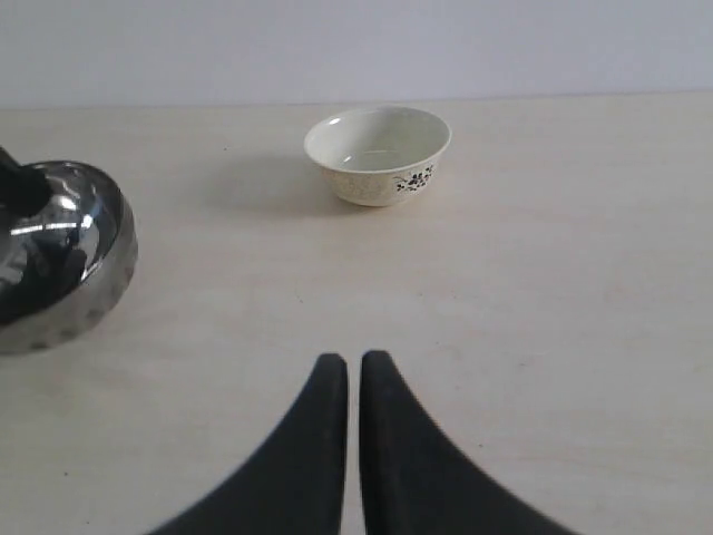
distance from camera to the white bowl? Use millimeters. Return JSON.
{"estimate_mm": 524}
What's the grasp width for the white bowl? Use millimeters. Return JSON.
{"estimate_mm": 111}
